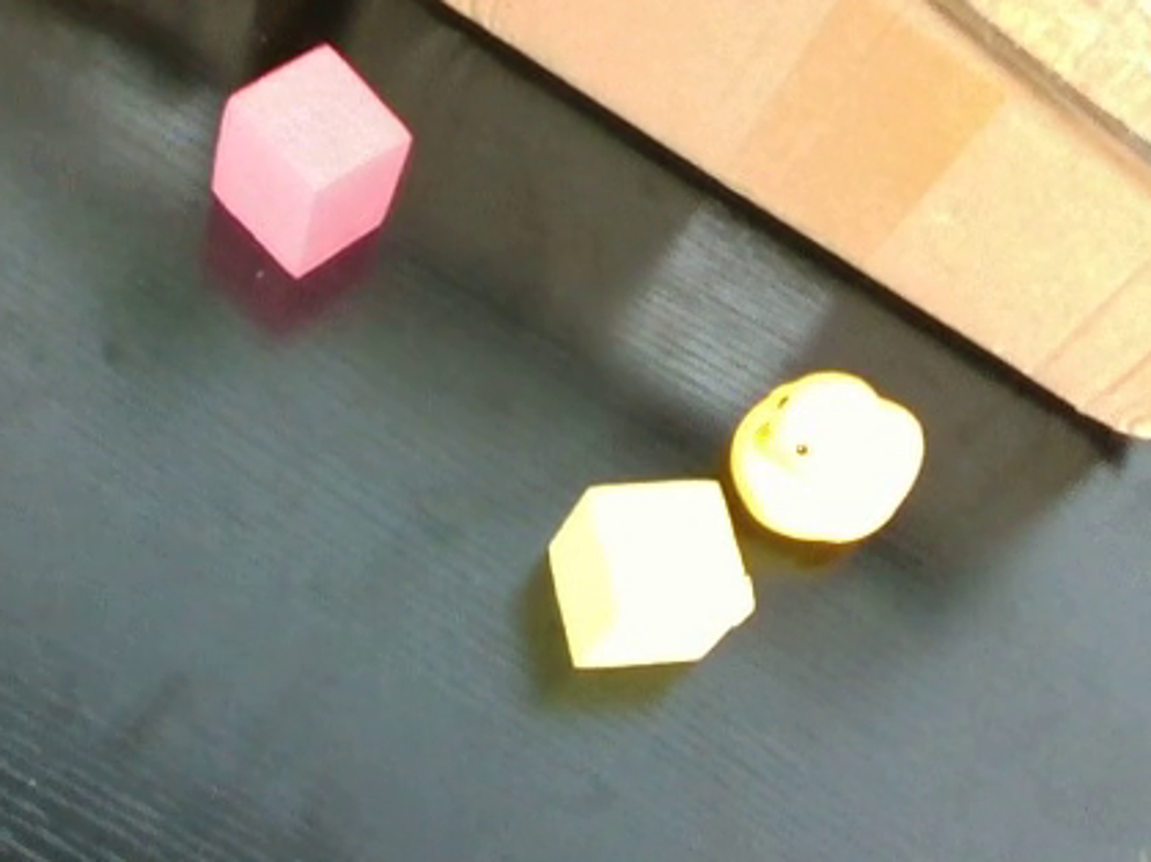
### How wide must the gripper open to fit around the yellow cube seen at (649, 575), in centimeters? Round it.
5 cm

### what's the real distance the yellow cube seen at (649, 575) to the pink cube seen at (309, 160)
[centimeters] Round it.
14 cm

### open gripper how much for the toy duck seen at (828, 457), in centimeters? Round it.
5 cm

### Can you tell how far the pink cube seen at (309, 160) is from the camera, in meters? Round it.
0.44 m

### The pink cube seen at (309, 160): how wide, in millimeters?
50 mm

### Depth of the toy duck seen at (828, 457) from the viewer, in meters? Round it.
0.44 m

